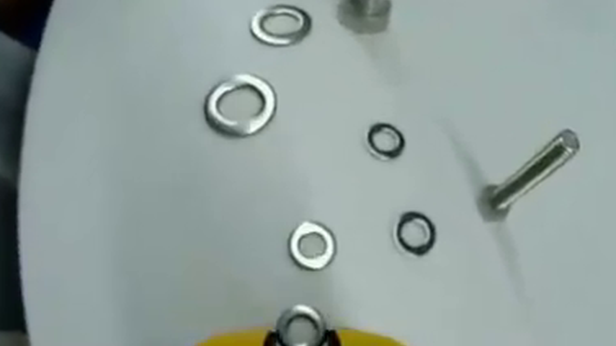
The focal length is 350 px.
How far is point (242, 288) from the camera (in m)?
0.131
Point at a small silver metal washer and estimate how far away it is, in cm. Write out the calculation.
Location: (311, 261)
Edge pixels: (312, 222), (312, 270)
Size in the image = 270 - 222 = 48 px
Actual size ≈ 1.9 cm
Distance = focal length * actual size / size in the image = 350 * 1.9 / 48 = 13.9 cm
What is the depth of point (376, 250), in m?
0.136
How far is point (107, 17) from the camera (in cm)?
20.7
